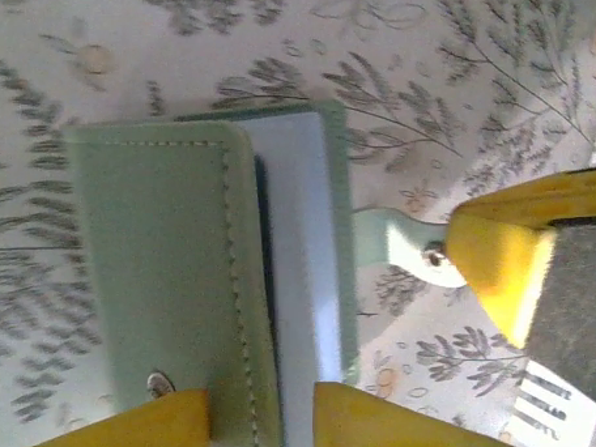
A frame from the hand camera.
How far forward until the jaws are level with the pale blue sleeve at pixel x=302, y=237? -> The pale blue sleeve at pixel x=302, y=237 is 69 millimeters ahead.
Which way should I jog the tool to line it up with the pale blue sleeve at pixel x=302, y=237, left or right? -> Going by the photo, right.
